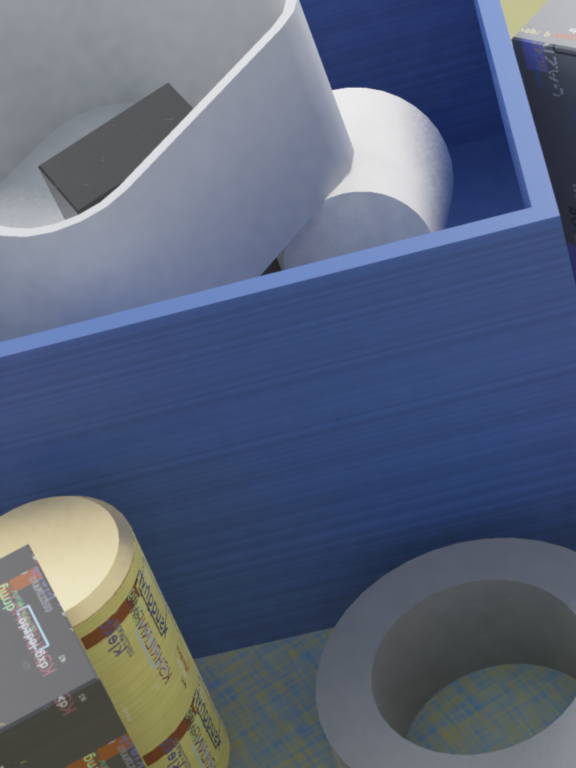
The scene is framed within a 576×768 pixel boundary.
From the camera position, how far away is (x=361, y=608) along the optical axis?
705 millimetres

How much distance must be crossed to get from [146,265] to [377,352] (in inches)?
3.63

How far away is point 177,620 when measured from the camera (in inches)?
29.87

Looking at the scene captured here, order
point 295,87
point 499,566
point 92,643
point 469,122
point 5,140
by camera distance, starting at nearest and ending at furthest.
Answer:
1. point 92,643
2. point 499,566
3. point 295,87
4. point 5,140
5. point 469,122

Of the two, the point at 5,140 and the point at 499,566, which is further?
the point at 5,140

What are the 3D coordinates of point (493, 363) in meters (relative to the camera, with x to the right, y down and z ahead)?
(0.072, -0.007, 0.682)

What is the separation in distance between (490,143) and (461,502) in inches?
11.57

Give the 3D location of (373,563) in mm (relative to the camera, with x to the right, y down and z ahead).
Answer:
(33, 68, 744)

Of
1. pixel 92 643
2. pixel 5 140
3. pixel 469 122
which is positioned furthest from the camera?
pixel 469 122

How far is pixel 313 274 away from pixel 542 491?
5.31 inches

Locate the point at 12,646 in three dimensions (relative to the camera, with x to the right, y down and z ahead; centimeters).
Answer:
(-8.0, 7.6, 56.5)

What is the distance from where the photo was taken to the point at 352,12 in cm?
92.0

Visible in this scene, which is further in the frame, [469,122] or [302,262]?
[469,122]

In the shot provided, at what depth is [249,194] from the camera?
74.0 cm

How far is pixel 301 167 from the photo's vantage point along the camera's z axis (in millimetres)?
762

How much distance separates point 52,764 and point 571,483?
0.25m

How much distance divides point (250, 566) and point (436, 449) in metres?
0.09

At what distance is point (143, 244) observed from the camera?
0.70 metres

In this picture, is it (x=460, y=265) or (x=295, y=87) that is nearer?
(x=460, y=265)

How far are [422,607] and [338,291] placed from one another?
0.12m

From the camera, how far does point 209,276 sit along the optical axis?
0.73 m

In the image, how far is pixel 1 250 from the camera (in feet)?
2.29

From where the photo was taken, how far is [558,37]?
72.6 centimetres
